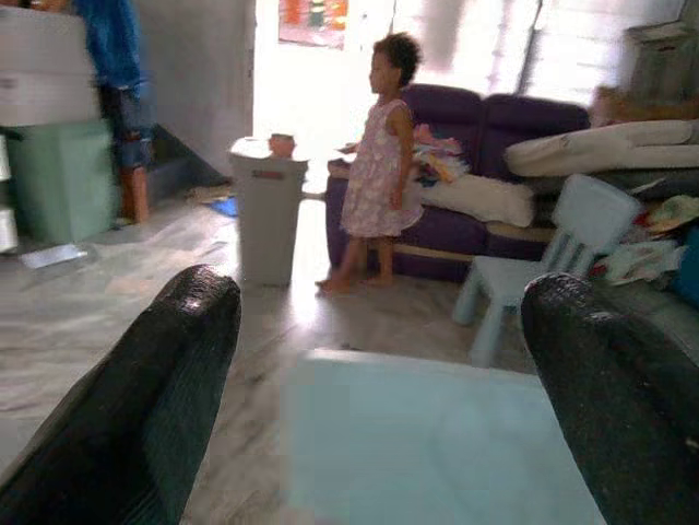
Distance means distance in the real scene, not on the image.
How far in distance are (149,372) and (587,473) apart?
0.247 feet

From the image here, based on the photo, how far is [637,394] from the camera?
64 millimetres

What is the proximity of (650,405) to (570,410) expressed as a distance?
2.2 cm

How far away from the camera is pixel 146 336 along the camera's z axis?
0.229 ft

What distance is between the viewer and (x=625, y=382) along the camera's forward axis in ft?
0.218

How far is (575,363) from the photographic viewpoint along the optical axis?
0.080m

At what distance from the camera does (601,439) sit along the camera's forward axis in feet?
0.239

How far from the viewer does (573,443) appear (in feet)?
0.269

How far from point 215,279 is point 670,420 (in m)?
0.081

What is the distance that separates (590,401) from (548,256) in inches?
68.98

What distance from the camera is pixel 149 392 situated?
0.061m

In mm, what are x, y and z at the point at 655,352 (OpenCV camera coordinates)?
(46, 14, 68)

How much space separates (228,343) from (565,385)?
6.7 centimetres

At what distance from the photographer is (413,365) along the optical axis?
47.6 cm

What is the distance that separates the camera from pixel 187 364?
70 mm

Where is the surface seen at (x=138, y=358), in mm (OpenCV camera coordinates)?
(-31, 14, 65)

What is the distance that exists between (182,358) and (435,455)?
471 millimetres

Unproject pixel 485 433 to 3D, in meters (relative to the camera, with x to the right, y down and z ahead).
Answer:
(0.141, 0.181, 0.469)
